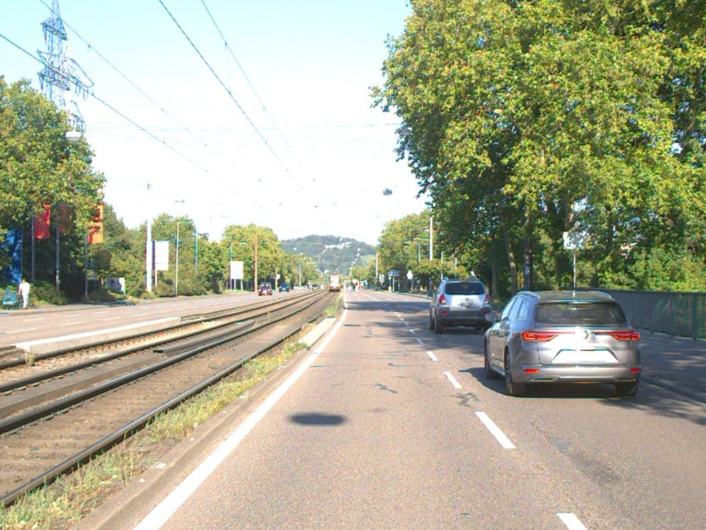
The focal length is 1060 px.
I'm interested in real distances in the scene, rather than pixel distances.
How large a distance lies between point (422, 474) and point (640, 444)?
281 centimetres

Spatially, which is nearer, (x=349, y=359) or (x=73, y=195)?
(x=349, y=359)

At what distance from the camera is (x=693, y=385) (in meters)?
15.4

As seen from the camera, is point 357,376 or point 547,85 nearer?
point 357,376

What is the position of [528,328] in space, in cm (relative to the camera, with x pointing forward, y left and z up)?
(1403, -234, -80)

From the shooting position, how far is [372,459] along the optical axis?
9.44 metres

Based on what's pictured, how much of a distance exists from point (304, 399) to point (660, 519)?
766 centimetres

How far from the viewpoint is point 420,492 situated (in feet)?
25.8

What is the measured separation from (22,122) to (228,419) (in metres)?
59.7

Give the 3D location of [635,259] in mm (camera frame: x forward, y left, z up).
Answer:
(47746, -12873, 241)

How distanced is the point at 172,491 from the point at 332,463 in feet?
5.62

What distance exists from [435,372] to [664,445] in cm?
872

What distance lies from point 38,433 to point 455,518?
7004mm

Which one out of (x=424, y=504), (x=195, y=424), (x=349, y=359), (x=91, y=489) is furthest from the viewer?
(x=349, y=359)

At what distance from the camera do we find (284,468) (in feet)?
29.2

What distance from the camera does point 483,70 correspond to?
146 feet

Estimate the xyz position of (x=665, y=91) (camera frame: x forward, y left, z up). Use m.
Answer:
(54.83, -16.31, 8.64)

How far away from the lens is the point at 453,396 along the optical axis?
14653 millimetres

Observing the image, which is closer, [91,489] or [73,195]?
[91,489]

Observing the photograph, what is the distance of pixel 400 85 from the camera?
154ft

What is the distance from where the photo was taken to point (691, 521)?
6.94m

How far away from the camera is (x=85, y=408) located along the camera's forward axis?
14.8m

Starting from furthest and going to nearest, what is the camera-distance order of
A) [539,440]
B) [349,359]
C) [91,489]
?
1. [349,359]
2. [539,440]
3. [91,489]
